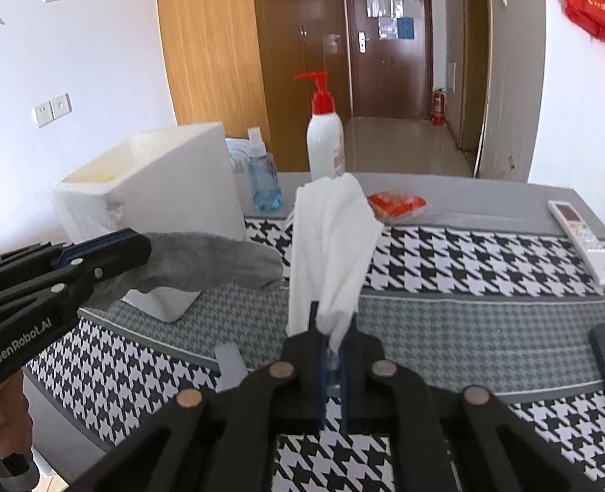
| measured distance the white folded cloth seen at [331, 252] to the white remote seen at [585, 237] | 39.4 centimeters |
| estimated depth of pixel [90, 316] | 31.3 centimeters |
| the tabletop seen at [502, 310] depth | 24.6 centimeters |
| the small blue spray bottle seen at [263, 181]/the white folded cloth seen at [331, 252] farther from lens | the small blue spray bottle |
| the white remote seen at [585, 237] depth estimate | 27.0 centimeters |
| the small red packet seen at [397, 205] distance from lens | 38.0 centimeters |
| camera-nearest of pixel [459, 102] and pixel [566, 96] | pixel [566, 96] |
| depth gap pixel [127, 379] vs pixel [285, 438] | 4.9 centimeters |
